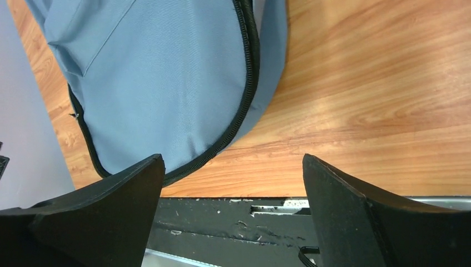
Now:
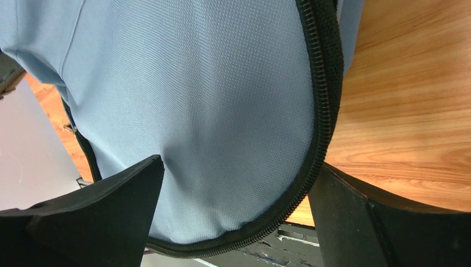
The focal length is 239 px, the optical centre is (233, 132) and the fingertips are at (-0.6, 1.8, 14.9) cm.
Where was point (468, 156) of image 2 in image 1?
[360, 118]
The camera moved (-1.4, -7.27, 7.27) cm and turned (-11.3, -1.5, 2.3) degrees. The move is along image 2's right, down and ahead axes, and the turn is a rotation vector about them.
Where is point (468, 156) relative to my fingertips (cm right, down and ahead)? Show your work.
In image 1: (360, 118)
Lens distortion: small
Corrected for the turn = (360, 118) rotated by (11.3, 1.5, -2.3) degrees = (371, 63)
Parallax in x = 371 − 468 = -97 px
Pixels from centre = 371 − 233 = 138 px
Depth = (focal length × move right − pixels from centre × move ahead) ÷ parallax = (239 × (-1.4) − 138 × 7.27) ÷ (-97) = (-334.6 − 1003.26) ÷ (-97) = -1337.86 ÷ (-97) = 13.8 cm
Right of the camera = (x − centre x) × depth ÷ focal length = (468 − 233) × 13.8 ÷ 239 = 13.6 cm
Down from the camera = (y − centre y) × depth ÷ focal length = (156 − 132) × 13.8 ÷ 239 = 1.4 cm
Offset = (right, down, depth) − fingertips = (13.6, 1.4, 13.8) − (-0.6, 1.8, 14.9) = (14.2, -0.4, -1.1) cm
Between the fingers? no
